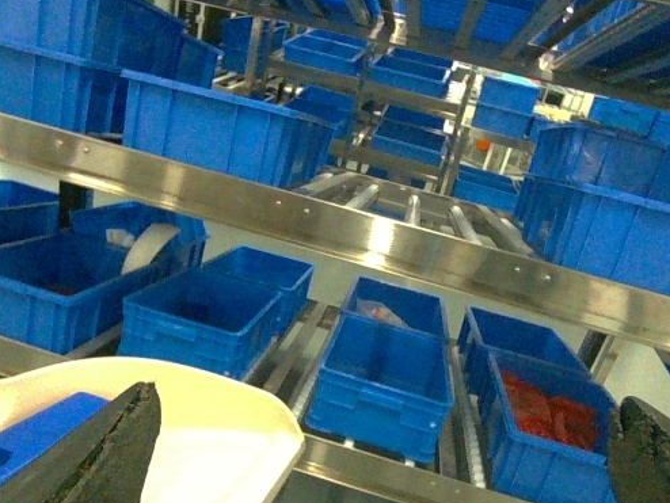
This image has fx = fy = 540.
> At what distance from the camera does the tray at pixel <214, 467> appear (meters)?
About 0.341 m from the camera.
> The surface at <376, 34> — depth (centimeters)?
Looks like 179.9 cm.
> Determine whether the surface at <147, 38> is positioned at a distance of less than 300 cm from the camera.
Yes
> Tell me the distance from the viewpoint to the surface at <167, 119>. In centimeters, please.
Looks like 107.5 cm.
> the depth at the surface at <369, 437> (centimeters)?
That's 125.9 cm.
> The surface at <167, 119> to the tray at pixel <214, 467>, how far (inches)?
Roughly 34.3 in in a straight line.
